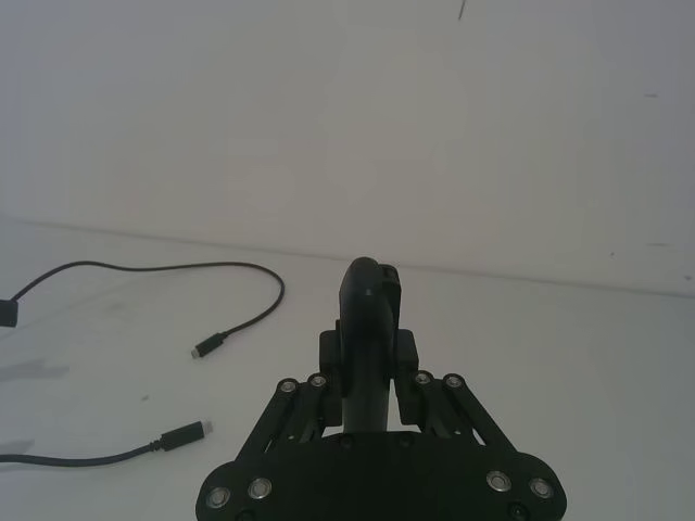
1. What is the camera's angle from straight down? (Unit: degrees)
~59 degrees.
